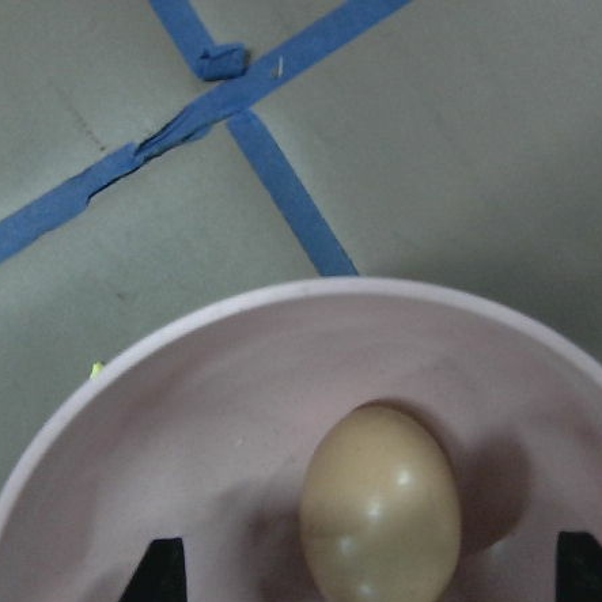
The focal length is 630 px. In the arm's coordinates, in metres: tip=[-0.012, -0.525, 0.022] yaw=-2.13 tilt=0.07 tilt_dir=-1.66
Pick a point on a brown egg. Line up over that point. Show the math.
Brown egg: at (381, 517)
Where the gripper would land: (366, 553)
Offset right in the picture ≈ 0.003 m
Offset up in the picture ≈ 0.012 m
Picture right, in the arm's axes = (cos(yaw), sin(yaw)) = (cos(-2.13), sin(-2.13)) = (-0.531, -0.848)
Picture up, in the arm's axes = (-sin(yaw), cos(yaw)) = (0.848, -0.531)
Move = offset right × picture right + offset up × picture up = 0.003 × (-0.531, -0.848) + 0.012 × (0.848, -0.531) = (0.009, -0.009) m
Goal = tip + move = (-0.012, -0.525) + (0.009, -0.009) = (-0.003, -0.534) m
Length of the move = √(0.009² + (-0.009)²) = 0.013 m
Already lined up (within 0.02 m)? 0.013 < 0.02, so yes
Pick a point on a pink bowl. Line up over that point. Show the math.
Pink bowl: at (219, 406)
Where the gripper would land: (366, 553)
Offset right in the picture ≈ -0.038 m
Offset up in the picture ≈ 0.036 m
Picture right, in the arm's axes = (cos(yaw), sin(yaw)) = (cos(-2.13), sin(-2.13)) = (-0.531, -0.848)
Picture up, in the arm's axes = (-sin(yaw), cos(yaw)) = (0.848, -0.531)
Move = offset right × picture right + offset up × picture up = -0.038 × (-0.531, -0.848) + 0.036 × (0.848, -0.531) = (0.051, 0.013) m
Goal = tip + move = (-0.012, -0.525) + (0.051, 0.013) = (0.039, -0.512) m
Length of the move = √(0.051² + 0.013²) = 0.053 m
Already lined up (within 0.02 m)? 0.053 ≥ 0.02, so no
